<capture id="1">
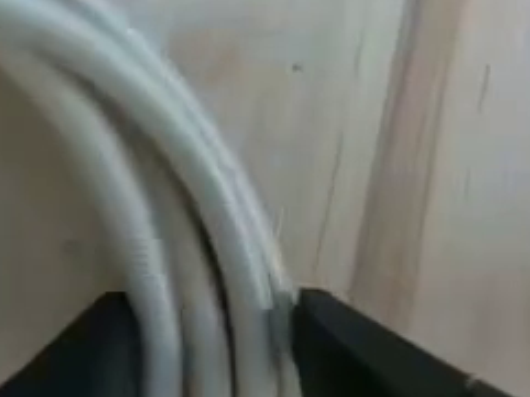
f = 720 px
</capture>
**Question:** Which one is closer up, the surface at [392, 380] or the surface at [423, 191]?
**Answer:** The surface at [392, 380]

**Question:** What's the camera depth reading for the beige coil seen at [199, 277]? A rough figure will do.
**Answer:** 0.10 m

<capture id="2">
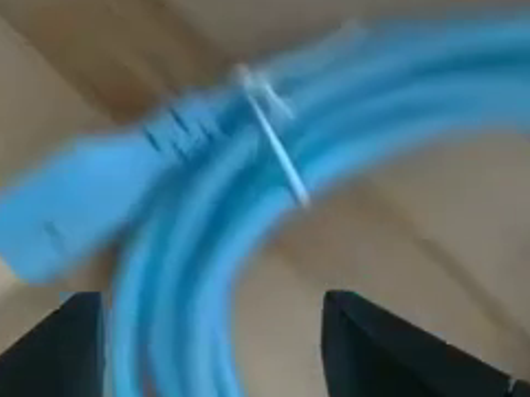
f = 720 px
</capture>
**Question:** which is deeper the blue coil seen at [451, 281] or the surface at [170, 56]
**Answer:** The blue coil seen at [451, 281]

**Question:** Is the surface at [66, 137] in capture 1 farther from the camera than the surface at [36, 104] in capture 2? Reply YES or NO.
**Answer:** NO

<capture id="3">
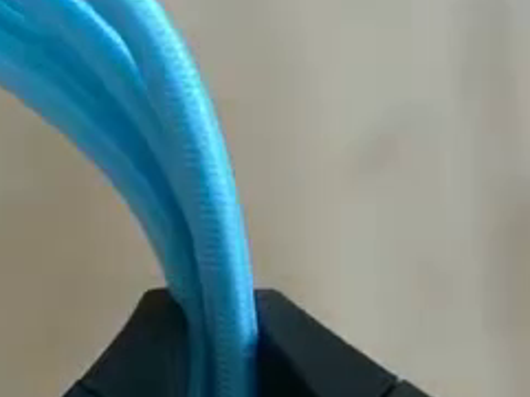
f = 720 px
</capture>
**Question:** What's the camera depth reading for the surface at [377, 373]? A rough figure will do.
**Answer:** 0.08 m

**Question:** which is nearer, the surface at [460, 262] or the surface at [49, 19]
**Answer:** The surface at [49, 19]

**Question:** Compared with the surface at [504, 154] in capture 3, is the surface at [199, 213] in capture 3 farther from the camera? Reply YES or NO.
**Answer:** NO

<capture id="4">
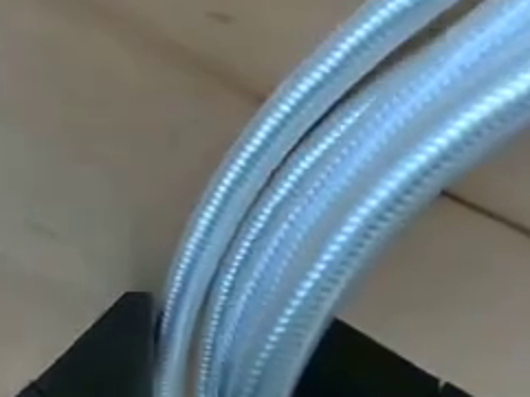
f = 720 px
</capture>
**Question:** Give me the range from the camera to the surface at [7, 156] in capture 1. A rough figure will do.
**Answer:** 0.09 m

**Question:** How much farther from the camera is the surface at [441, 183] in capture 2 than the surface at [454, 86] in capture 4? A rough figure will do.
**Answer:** 0.07 m

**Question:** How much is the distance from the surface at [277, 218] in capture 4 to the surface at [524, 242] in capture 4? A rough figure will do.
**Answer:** 0.03 m

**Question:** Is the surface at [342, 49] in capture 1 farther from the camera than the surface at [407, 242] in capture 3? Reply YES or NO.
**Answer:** NO

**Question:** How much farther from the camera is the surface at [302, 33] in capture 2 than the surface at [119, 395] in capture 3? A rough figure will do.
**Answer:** 0.07 m

